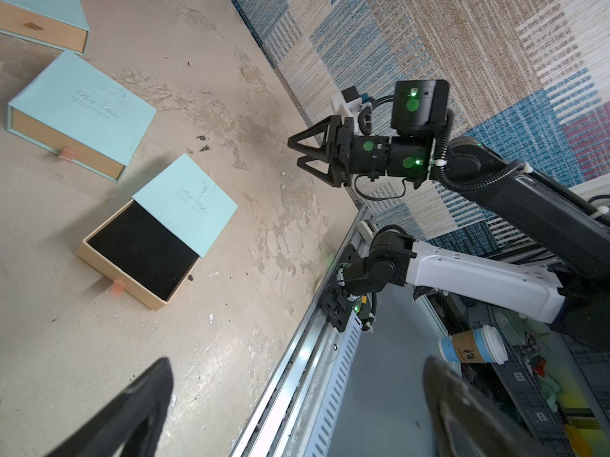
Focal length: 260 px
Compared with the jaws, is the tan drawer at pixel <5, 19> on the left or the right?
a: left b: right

a

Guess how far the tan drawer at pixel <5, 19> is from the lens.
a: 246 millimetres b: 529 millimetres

a

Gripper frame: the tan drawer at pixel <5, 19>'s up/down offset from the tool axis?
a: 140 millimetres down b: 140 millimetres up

b

